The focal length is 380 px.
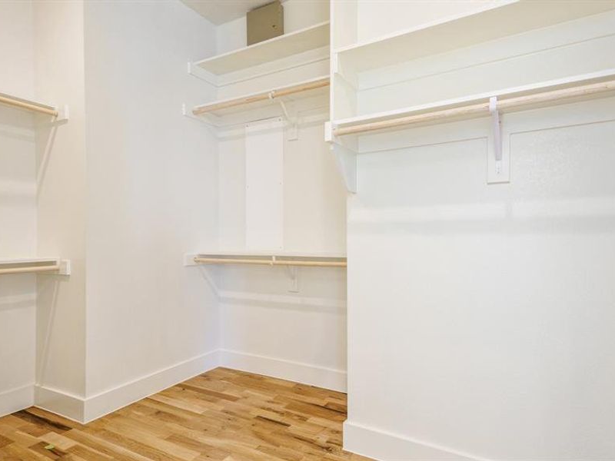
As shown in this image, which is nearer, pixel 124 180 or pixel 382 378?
pixel 382 378

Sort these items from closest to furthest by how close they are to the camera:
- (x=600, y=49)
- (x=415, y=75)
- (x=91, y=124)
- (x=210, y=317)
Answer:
(x=600, y=49) < (x=415, y=75) < (x=91, y=124) < (x=210, y=317)

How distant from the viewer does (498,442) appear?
5.10 feet

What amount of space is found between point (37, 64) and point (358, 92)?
2.02m

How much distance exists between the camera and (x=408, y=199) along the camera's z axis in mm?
1778

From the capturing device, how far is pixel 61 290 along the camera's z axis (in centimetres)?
226

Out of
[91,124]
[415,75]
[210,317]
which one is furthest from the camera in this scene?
[210,317]

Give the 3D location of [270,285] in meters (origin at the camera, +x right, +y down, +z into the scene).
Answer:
(-0.28, 0.41, 2.84)

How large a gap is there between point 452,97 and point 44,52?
2.39 m

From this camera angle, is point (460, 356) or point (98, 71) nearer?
point (460, 356)

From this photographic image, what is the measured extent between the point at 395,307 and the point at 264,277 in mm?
1306

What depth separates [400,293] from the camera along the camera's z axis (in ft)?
5.85

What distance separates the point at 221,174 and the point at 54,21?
4.51ft

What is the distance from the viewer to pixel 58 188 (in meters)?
2.27

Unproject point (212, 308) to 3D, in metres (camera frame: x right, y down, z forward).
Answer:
(-0.75, 0.62, 2.99)

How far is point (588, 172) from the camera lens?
1.42 m

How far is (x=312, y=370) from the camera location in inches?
104

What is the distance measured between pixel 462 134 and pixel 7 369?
284 cm

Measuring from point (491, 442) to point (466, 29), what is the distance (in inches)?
67.9

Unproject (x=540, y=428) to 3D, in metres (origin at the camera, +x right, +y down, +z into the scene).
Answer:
(0.93, 0.79, 1.48)

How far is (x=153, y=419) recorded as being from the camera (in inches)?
85.3

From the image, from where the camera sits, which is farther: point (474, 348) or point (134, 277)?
point (134, 277)

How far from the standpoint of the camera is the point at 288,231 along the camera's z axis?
2.76 meters
